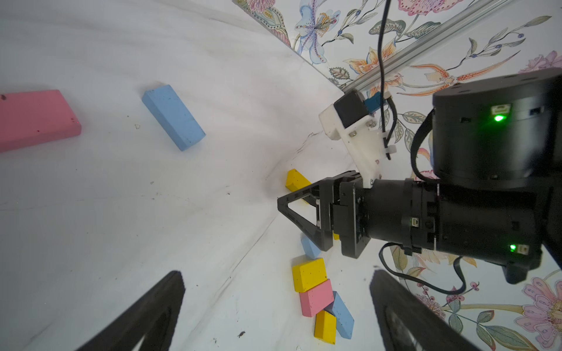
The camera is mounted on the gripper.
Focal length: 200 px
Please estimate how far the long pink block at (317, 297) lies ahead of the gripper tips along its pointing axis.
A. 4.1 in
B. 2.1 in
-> A
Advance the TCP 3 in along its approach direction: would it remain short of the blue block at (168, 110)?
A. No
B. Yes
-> B
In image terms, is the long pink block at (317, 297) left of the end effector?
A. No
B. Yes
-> A
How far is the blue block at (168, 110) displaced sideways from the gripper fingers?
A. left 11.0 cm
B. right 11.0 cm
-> A
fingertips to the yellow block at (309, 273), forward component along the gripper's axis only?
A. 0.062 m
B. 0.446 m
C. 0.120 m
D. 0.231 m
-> C
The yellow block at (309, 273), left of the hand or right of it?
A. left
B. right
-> B
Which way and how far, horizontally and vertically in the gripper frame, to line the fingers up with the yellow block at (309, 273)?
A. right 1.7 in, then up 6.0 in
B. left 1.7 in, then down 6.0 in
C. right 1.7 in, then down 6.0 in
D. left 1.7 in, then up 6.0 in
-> C
